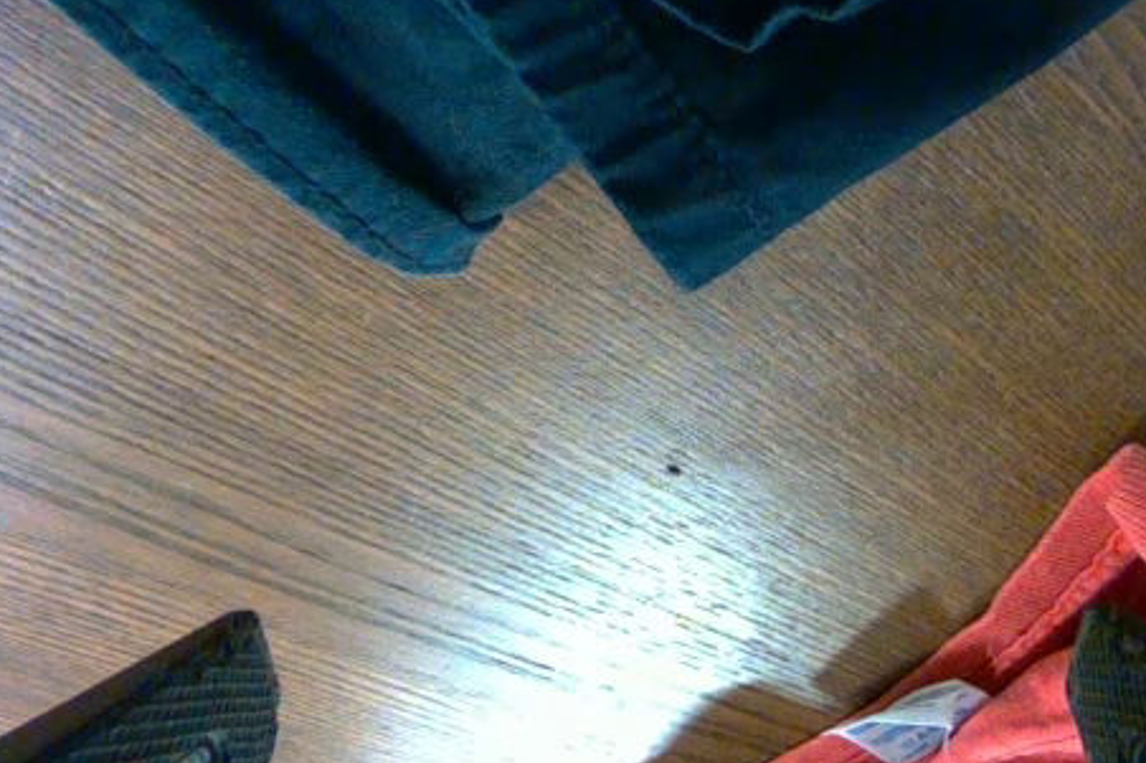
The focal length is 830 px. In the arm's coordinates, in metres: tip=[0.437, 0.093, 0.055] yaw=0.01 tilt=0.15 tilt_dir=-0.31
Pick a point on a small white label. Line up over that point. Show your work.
Small white label: at (906, 731)
Where the gripper would land: (624, 378)
Error right in the picture: about 0.067 m
Error up in the picture: about -0.103 m
Picture right, in the arm's axes = (cos(yaw), sin(yaw)) = (cos(0.01), sin(0.01)) = (1.000, 0.010)
Picture up, in the arm's axes = (-sin(yaw), cos(yaw)) = (-0.010, 1.000)
Move = error right * picture right + error up * picture up = 0.067 * (1.000, 0.010) + (-0.103) * (-0.010, 1.000) = (0.068, -0.102) m
Target = tip + move = (0.437, 0.093) + (0.068, -0.102) = (0.505, -0.009) m
Length of the move = sqrt(0.068^2 + (-0.102)^2) = 0.123 m
Lined up before moving (within 0.02 m)? 0.123 >= 0.02, so no
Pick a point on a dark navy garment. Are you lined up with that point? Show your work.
Dark navy garment: at (419, 51)
Where the gripper would land: (624, 378)
Error right in the picture: about -0.024 m
Error up in the picture: about 0.061 m
Picture right, in the arm's axes = (cos(yaw), sin(yaw)) = (cos(0.01), sin(0.01)) = (1.000, 0.010)
Picture up, in the arm's axes = (-sin(yaw), cos(yaw)) = (-0.010, 1.000)
Move = error right * picture right + error up * picture up = -0.024 * (1.000, 0.010) + 0.061 * (-0.010, 1.000) = (-0.025, 0.061) m
Target = tip + move = (0.437, 0.093) + (-0.025, 0.061) = (0.412, 0.154) m
Length of the move = sqrt((-0.025)^2 + 0.061^2) = 0.066 m
Lined up (within 0.02 m)? 0.066 >= 0.02, so no
